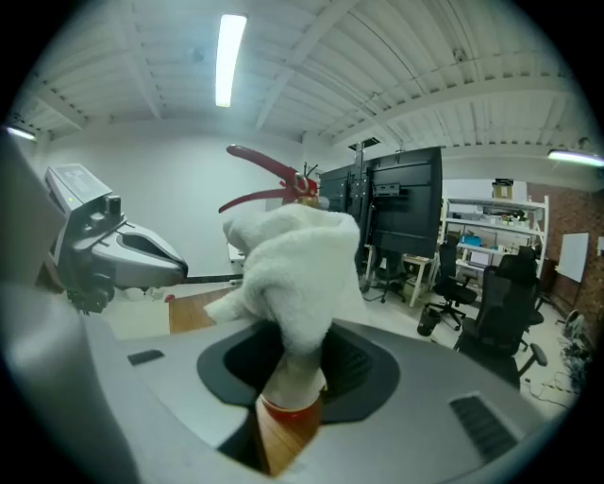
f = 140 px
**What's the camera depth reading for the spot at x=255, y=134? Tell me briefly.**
That's 2.15 meters.

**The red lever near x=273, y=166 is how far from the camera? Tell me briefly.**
Approximately 0.15 meters.

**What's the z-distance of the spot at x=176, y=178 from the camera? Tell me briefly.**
It's roughly 1.67 meters from the lens.

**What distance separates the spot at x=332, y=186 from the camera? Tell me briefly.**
Roughly 1.36 meters.

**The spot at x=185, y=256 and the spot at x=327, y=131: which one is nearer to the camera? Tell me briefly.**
The spot at x=185, y=256, I think.

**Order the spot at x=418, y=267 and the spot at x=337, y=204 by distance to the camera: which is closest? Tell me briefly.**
The spot at x=337, y=204 is closest.

